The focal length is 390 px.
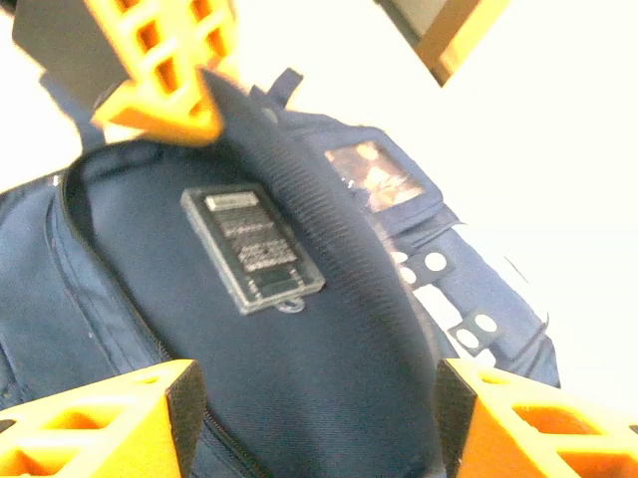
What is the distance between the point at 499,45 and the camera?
619 millimetres

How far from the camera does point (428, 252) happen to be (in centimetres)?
33.2

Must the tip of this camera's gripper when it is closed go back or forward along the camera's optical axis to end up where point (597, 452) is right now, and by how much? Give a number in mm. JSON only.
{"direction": "back", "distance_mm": 35}

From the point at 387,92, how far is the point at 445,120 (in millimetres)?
105

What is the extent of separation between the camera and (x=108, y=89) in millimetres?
98

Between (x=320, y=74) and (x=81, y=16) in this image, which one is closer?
(x=81, y=16)

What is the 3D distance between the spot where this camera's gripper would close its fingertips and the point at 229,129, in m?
0.08

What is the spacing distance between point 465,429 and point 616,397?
50.5 centimetres

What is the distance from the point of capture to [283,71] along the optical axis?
0.52 meters

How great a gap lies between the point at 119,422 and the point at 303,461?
147 millimetres

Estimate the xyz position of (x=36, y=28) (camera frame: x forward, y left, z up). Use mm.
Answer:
(92, 68, 50)

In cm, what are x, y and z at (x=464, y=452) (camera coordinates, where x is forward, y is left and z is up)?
(7.9, -2.9, -4.4)

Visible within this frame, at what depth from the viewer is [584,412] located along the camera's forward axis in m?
0.07

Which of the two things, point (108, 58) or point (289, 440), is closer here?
point (108, 58)

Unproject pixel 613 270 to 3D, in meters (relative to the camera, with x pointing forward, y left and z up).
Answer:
(0.503, -0.382, -0.042)

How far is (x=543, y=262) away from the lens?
52.6cm

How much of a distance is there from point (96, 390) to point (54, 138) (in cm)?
34.2

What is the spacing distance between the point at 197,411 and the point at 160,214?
0.15 meters

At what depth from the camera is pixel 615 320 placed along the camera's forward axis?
50.7 cm

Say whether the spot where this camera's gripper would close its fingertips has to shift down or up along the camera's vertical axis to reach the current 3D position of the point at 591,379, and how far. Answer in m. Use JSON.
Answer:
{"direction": "down", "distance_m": 0.128}

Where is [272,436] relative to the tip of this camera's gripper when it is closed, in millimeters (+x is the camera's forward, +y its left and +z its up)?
(91, 24, -59)

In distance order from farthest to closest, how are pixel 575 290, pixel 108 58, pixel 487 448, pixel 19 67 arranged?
pixel 575 290 > pixel 19 67 > pixel 108 58 > pixel 487 448

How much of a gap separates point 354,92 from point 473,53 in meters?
0.26

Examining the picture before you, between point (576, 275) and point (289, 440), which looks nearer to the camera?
point (289, 440)

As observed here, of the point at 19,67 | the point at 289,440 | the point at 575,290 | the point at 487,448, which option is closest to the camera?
the point at 487,448

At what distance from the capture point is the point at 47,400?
0.231 feet

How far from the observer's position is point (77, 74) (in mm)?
98
